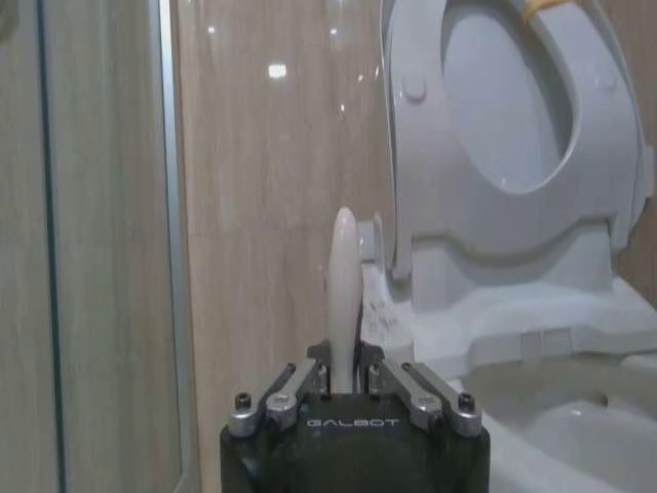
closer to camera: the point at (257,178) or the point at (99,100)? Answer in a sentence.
The point at (99,100) sits closer.
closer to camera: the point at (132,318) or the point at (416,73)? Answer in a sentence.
The point at (416,73) sits closer.
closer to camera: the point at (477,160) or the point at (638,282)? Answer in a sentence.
The point at (477,160) sits closer.
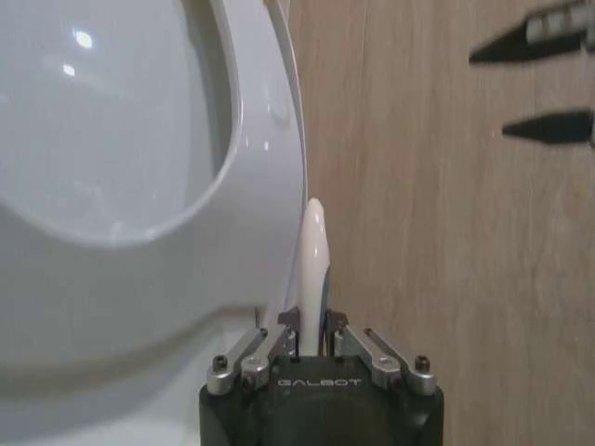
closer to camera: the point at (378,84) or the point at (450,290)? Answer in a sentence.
The point at (450,290) sits closer.
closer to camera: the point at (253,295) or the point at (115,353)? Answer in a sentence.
The point at (115,353) sits closer.
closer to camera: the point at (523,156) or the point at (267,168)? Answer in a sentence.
The point at (267,168) sits closer.
